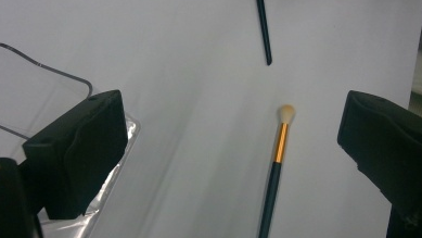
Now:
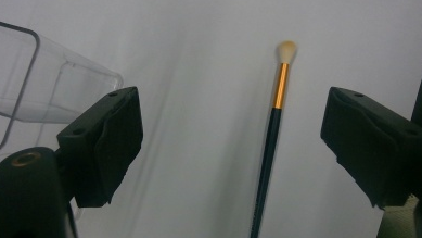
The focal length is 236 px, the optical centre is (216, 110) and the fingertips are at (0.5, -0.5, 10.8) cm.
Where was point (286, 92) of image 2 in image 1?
[286, 149]
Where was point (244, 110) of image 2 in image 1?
[247, 162]
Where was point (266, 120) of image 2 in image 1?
[267, 174]
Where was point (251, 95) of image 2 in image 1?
[254, 149]
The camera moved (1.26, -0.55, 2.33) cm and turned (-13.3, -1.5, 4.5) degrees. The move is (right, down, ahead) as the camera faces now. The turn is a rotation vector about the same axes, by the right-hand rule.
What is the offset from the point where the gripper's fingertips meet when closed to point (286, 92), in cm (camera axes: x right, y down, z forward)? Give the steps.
In image 1: (286, 149)
Lens distortion: small
Without the rotation = (286, 149) rotated by (13.3, 1.5, -4.5) degrees = (293, 88)
Disparity in x = 293 - 286 = 7 px, too small to triangulate
Depth: about 18.6 cm
Right of the camera = (x - centre x) * depth / focal length = (286 - 216) * 18.6 / 236 = 5.5 cm
Down from the camera = (y - centre y) * depth / focal length = (92 - 110) * 18.6 / 236 = -1.4 cm
From the fingertips = (right, down, depth) - fingertips = (5.5, -1.4, 18.6) - (0.5, -0.5, 10.8) = (5.0, -0.9, 7.8) cm
Would the fingertips close on that exact spot? no
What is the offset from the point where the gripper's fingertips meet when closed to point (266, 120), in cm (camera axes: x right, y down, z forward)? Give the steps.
In image 1: (267, 174)
Lens distortion: small
Without the rotation = (267, 174) rotated by (13.3, 1.5, -4.5) degrees = (274, 114)
Disparity in x = 274 - 266 = 8 px, too small to triangulate
Depth: about 18.6 cm
Right of the camera = (x - centre x) * depth / focal length = (266 - 216) * 18.6 / 236 = 3.9 cm
Down from the camera = (y - centre y) * depth / focal length = (120 - 110) * 18.6 / 236 = 0.8 cm
From the fingertips = (right, down, depth) - fingertips = (3.9, 0.8, 18.6) - (0.5, -0.5, 10.8) = (3.4, 1.3, 7.8) cm
Would the fingertips close on that exact spot? no
